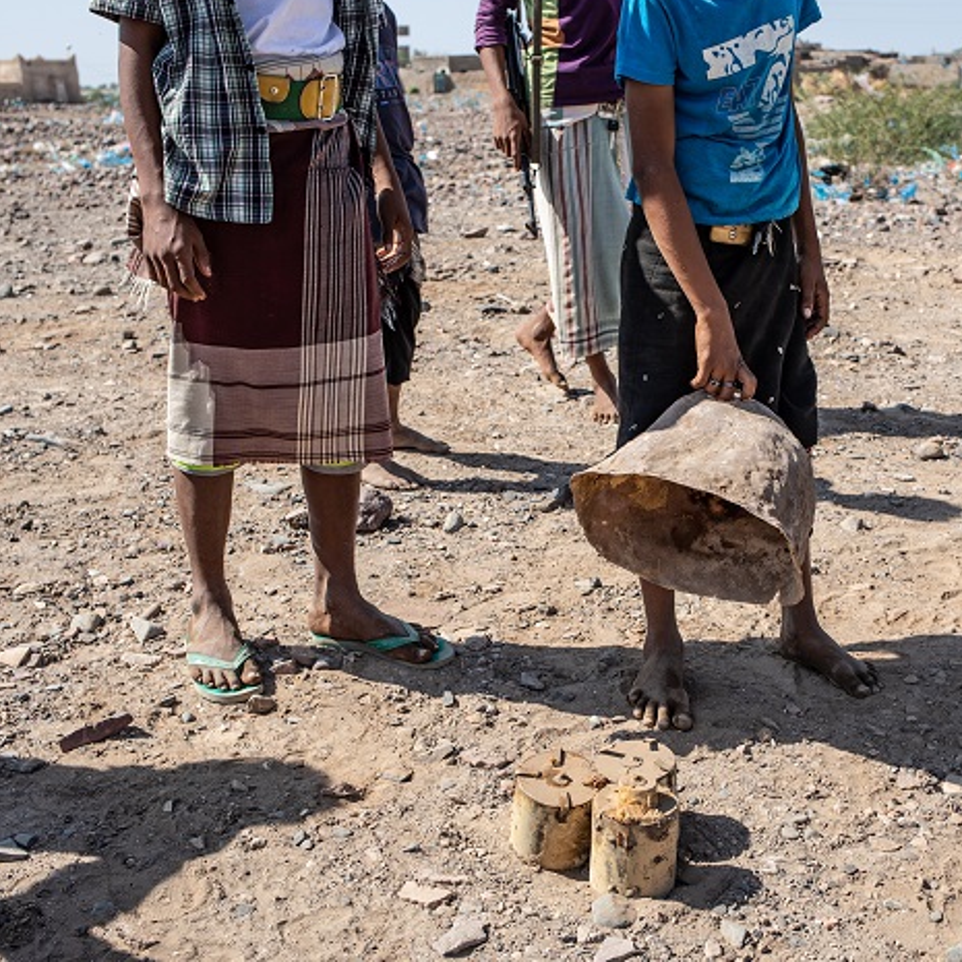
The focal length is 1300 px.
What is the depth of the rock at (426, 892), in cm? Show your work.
Edge pixels: (399, 889), (451, 900)
Physical size: about 9.6 cm
Size in the image = sqrt((451 - 399)^2 + (900 - 889)^2) = 53 px
Distance = focal length * physical size / size in the image = 1300 * 9.6 / 53 = 235.5 cm
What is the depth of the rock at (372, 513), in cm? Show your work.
Edge pixels: (369, 486), (369, 534)
Physical size: about 14.7 cm
Size in the image = 534 - 486 = 48 px
Distance = focal length * physical size / size in the image = 1300 * 14.7 / 48 = 398.1 cm
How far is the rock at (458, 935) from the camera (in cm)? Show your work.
Edge pixels: (437, 953), (486, 922)
Physical size: about 10.0 cm
Size in the image = sqrt((486 - 437)^2 + (953 - 922)^2) = 58 px
Distance = focal length * physical size / size in the image = 1300 * 10.0 / 58 = 224.1 cm
